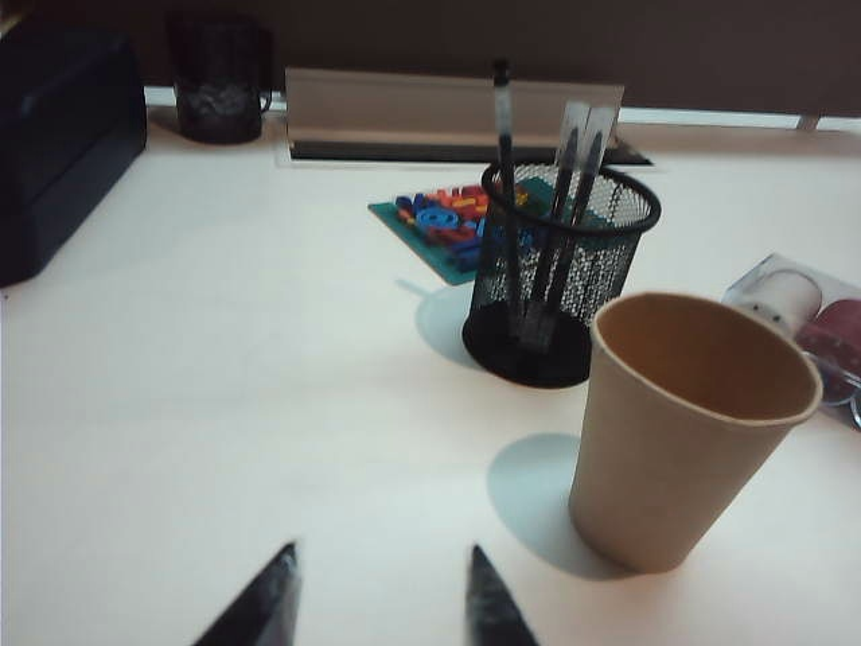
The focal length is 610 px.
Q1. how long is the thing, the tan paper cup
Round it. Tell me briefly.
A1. close to 11 cm

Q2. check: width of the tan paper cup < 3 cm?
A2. no

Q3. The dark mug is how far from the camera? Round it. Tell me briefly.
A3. 53 cm, roughly.

